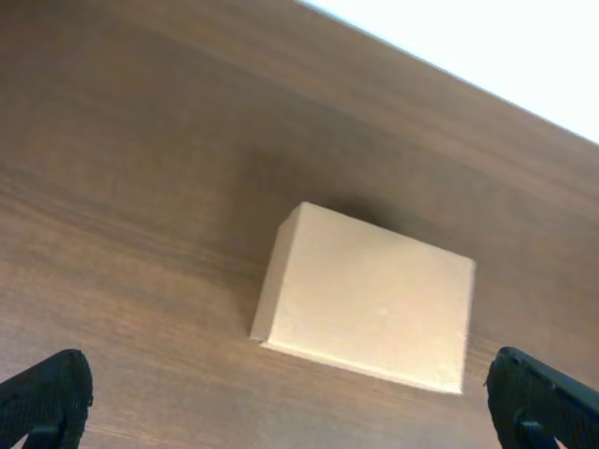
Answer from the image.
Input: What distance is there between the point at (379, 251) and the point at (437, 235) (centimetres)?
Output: The distance separating the point at (379, 251) and the point at (437, 235) is roughly 18.4 cm.
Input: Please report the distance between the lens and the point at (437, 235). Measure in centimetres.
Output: The point at (437, 235) sits 55.0 cm from the camera.
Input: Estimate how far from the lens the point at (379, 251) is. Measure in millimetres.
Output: Relative to the camera, the point at (379, 251) sits at a depth of 401 mm.
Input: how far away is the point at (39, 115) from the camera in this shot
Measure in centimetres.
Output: The distance from the camera to the point at (39, 115) is 44.1 cm.
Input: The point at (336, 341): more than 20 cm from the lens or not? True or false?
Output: true
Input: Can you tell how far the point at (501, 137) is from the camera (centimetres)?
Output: The point at (501, 137) has a depth from the camera of 63.3 cm.
